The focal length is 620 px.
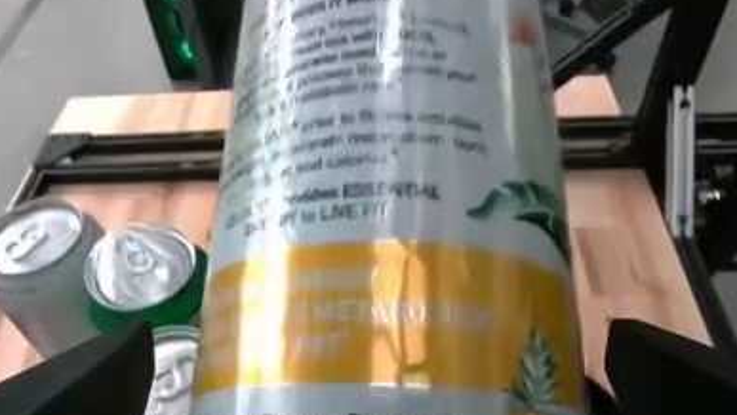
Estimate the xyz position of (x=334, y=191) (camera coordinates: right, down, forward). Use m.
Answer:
(-0.005, -0.002, 0.084)

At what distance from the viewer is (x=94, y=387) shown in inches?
3.19

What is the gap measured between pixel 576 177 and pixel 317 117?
0.688 m

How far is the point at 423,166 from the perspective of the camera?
8.5 centimetres

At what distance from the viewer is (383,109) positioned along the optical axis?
0.088m

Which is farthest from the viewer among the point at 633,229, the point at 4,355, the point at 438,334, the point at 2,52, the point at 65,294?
the point at 2,52

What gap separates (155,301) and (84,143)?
60.8 centimetres

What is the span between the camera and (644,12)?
0.597 metres

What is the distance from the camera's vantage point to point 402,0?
3.79 inches

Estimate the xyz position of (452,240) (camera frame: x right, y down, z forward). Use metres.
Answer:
(0.011, 0.004, 0.081)

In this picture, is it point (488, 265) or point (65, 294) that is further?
point (65, 294)

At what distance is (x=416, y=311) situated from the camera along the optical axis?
0.076m

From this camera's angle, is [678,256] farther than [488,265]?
Yes

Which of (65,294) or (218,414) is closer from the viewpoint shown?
(218,414)

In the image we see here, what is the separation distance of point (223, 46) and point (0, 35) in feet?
4.720

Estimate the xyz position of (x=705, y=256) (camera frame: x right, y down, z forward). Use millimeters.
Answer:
(423, 62, 799)

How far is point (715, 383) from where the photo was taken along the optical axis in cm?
8.3

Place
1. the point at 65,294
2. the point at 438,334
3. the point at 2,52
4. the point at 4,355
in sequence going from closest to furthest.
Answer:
the point at 438,334, the point at 65,294, the point at 4,355, the point at 2,52

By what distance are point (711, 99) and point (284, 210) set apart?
2.301 meters

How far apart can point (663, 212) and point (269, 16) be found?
2.203 feet

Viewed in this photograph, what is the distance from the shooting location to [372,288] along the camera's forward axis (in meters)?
0.077

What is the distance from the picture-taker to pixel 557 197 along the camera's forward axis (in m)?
0.094

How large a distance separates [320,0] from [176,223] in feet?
2.152
